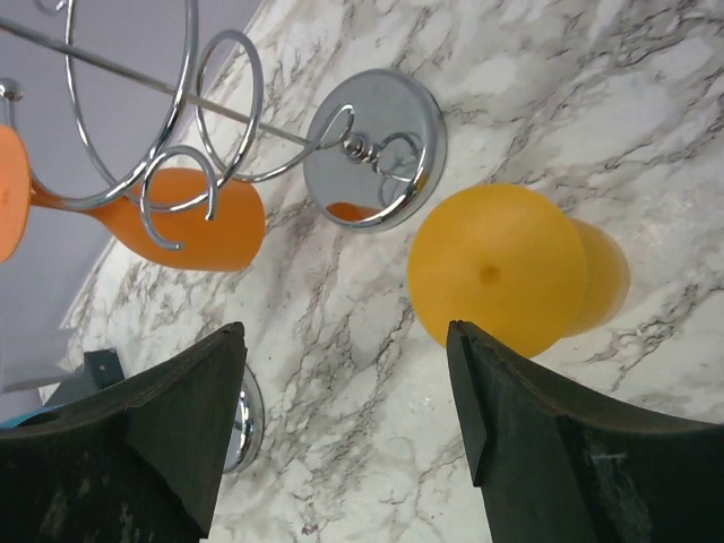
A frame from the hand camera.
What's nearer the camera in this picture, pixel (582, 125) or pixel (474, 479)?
pixel (474, 479)

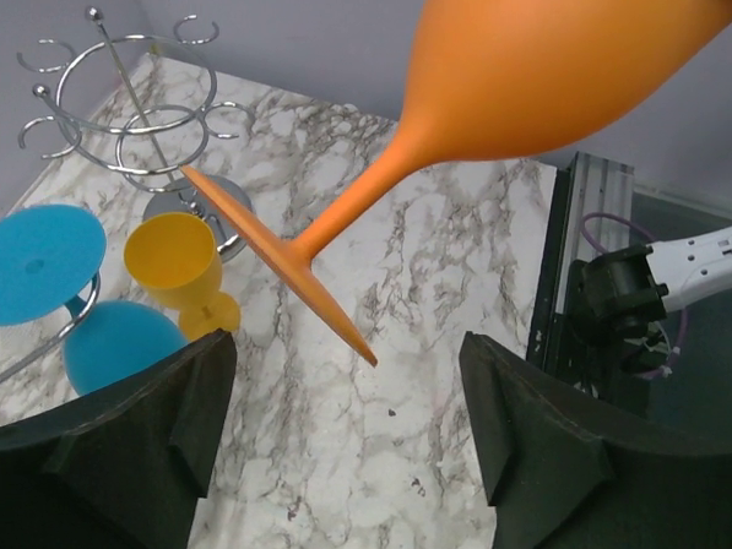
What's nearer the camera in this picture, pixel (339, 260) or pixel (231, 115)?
pixel (339, 260)

